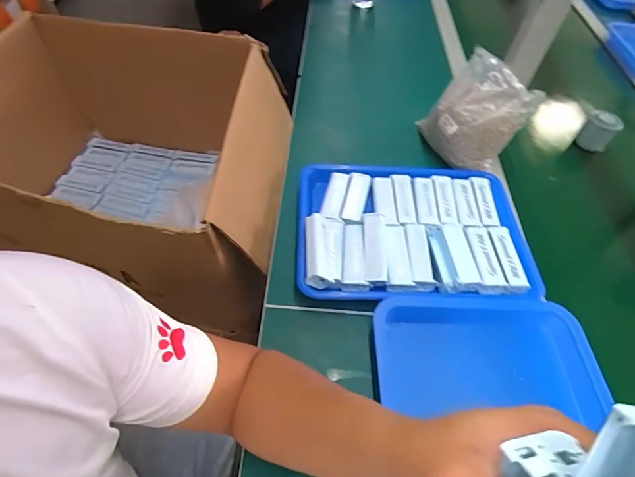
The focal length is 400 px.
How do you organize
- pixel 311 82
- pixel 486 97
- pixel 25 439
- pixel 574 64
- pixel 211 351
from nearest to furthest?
pixel 25 439, pixel 211 351, pixel 486 97, pixel 311 82, pixel 574 64

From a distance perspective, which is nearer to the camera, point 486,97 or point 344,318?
point 344,318

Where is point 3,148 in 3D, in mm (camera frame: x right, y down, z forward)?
(-703, -201, 888)

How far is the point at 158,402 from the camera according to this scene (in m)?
0.30

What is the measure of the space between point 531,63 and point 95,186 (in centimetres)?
86.6

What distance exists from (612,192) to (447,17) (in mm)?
688

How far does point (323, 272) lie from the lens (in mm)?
523

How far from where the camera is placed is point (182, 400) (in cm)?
31.2

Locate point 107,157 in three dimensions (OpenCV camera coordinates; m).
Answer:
(-0.485, -0.188, 0.917)

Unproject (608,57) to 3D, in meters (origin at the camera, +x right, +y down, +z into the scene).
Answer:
(0.842, -0.522, 1.146)

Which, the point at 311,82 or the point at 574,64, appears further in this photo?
the point at 574,64

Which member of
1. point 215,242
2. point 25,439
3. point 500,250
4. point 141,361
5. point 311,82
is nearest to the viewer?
point 25,439

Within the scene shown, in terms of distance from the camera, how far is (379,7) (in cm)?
110.9

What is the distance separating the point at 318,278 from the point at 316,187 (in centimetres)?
19.6

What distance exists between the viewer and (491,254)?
57.2 centimetres

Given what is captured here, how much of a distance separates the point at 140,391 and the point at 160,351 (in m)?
0.03

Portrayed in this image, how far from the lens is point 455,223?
598 mm

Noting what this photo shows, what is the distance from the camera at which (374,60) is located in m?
1.06

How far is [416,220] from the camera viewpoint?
0.60 meters

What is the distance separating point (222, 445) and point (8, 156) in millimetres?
814

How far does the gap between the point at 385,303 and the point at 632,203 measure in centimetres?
84.3

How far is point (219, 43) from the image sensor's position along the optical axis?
67.7cm

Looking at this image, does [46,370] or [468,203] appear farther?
[468,203]
